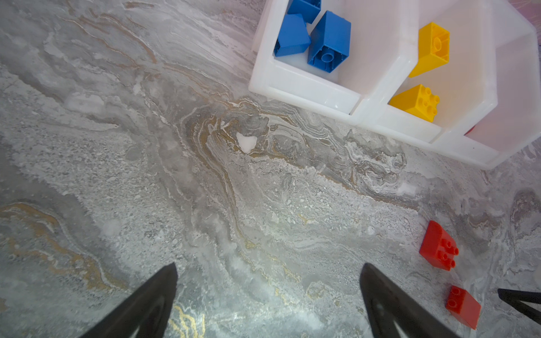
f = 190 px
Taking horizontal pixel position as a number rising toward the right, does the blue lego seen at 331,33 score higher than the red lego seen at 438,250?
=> no
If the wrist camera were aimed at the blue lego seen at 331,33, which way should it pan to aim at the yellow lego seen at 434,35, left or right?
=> right
